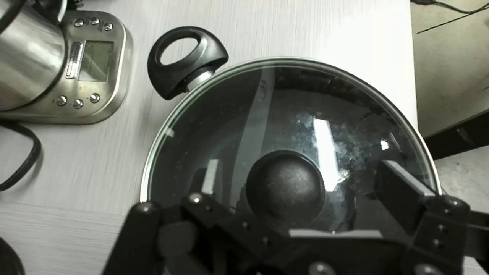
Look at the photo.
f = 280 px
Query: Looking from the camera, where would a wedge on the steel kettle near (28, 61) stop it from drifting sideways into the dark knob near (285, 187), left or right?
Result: right
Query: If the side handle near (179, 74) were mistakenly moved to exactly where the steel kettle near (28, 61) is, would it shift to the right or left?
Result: left
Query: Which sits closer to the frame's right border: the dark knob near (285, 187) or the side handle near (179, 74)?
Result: the dark knob
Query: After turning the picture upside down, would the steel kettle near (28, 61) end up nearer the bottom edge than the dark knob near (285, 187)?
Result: yes
